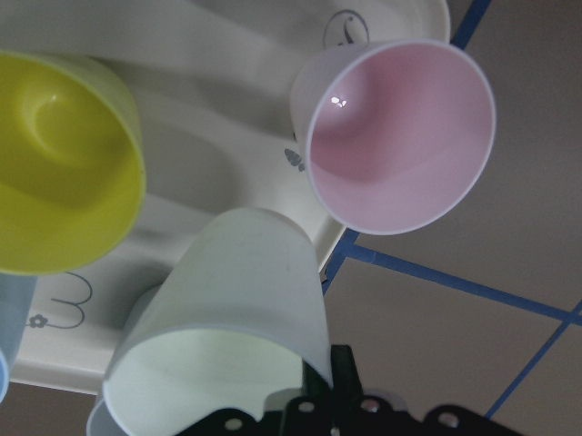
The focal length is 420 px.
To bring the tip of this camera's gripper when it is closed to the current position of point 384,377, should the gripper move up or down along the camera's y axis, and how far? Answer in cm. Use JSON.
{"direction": "down", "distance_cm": 7.2}

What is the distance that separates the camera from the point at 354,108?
225mm

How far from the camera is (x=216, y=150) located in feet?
0.740

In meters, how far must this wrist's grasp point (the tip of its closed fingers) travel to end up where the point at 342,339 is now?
0.160

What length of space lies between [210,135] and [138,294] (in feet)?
0.360

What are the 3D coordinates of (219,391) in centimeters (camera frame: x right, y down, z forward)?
(-3.2, 7.4, 18.2)

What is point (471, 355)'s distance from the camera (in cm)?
35.6

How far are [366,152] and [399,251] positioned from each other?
10.0cm

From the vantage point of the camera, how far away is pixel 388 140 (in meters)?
0.209

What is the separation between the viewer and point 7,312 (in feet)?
0.561

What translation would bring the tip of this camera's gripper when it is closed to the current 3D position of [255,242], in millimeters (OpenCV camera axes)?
(-28, -48, 10)

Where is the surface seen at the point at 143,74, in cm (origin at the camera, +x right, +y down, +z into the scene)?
(-7.1, -6.9, 20.0)

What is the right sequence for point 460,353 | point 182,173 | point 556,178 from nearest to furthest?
point 182,173, point 556,178, point 460,353

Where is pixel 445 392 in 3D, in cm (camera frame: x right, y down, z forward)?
(13.4, 15.3, 37.3)

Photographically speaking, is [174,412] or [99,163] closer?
[174,412]

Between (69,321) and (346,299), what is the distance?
17.9 centimetres

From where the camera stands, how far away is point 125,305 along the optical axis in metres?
0.260

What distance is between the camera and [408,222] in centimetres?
17.8

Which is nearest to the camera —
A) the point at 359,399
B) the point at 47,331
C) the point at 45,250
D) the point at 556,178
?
the point at 359,399

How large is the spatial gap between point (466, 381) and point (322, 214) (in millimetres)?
228

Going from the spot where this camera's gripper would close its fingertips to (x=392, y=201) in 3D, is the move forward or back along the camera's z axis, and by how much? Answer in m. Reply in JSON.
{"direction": "forward", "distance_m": 0.025}

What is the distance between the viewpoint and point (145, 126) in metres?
0.212

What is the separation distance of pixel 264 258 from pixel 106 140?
0.345 feet

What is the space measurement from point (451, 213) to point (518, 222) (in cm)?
5.7

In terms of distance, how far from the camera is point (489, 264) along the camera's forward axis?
0.314 m

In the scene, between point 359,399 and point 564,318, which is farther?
point 564,318

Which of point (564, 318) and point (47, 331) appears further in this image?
point (564, 318)
